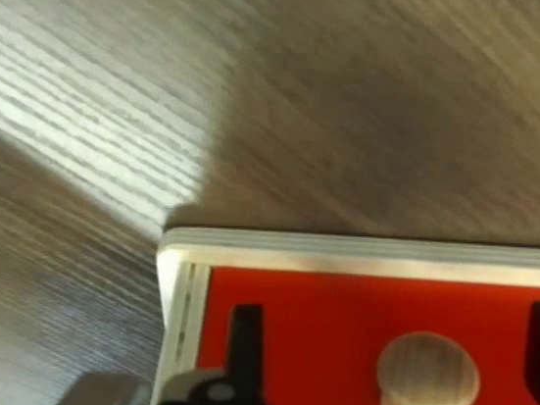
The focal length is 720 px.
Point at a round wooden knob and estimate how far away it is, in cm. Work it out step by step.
Location: (427, 380)
Edge pixels: (377, 386), (479, 386)
Apparent size = 479 - 377 = 102 px
Actual size: about 2.4 cm
Distance from the camera = focal length * actual size / apparent size = 720 * 2.4 / 102 = 16.9 cm
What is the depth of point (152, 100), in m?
0.19
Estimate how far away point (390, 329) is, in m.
0.21
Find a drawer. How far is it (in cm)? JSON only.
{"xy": [342, 353], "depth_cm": 20.0}
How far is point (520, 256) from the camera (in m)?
0.22
